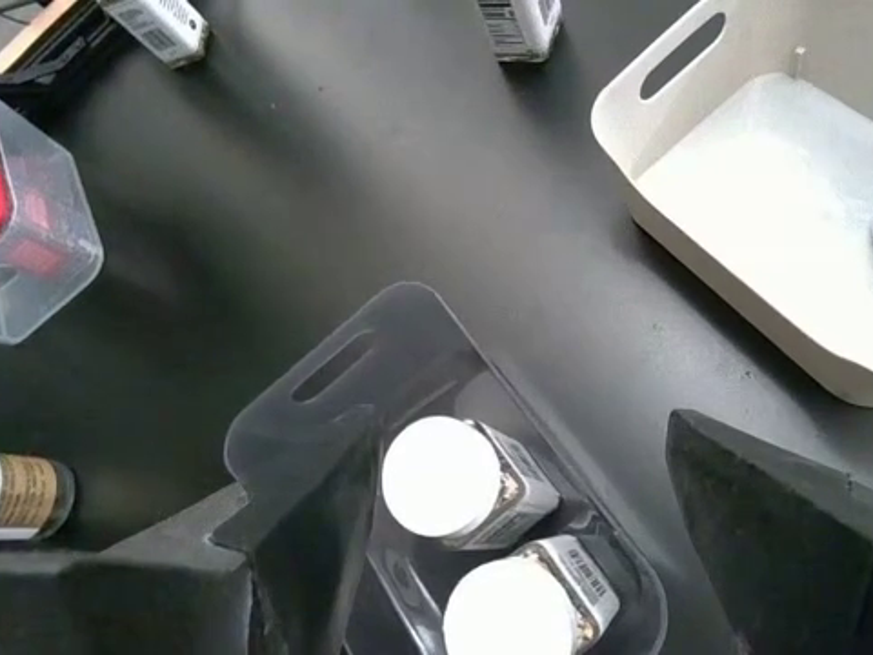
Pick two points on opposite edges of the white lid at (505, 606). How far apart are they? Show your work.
True size ≈ 4.3 cm
Edges: (448, 606), (571, 606)
Size in pixels = 571 − 448 = 123 px
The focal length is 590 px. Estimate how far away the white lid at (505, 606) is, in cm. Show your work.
Distance from the camera = focal length × true size ÷ size in pixels = 590 × 4.3 ÷ 123 = 20.6 cm
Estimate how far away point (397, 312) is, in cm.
29.8
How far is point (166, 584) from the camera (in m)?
0.047
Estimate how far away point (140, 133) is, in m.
0.548
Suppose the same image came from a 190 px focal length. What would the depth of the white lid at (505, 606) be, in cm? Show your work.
Distance from the camera = focal length × true size ÷ size in pixels = 190 × 4.3 ÷ 123 = 6.6 cm
